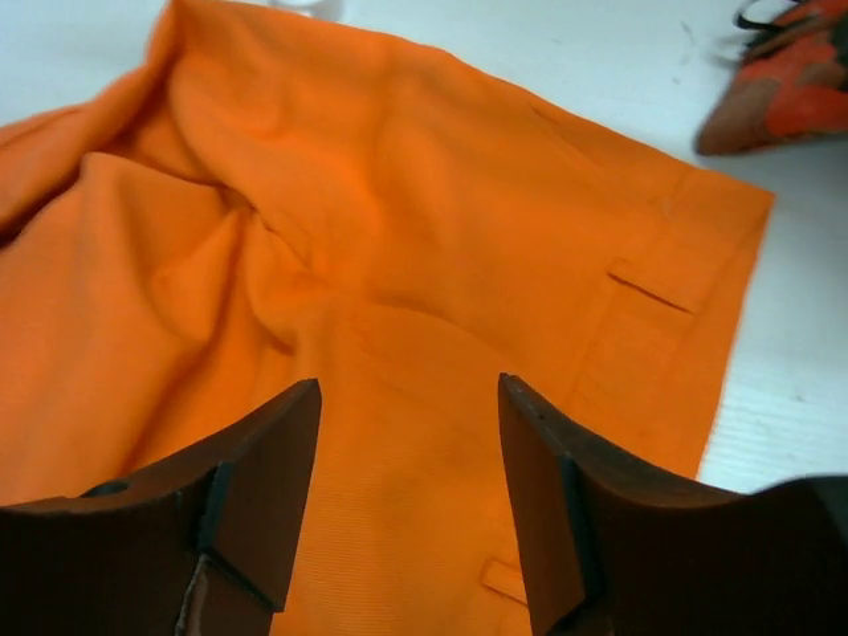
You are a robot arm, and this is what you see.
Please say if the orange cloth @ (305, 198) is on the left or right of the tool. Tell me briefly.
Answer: With respect to the fingers, the orange cloth @ (305, 198) is located on the left.
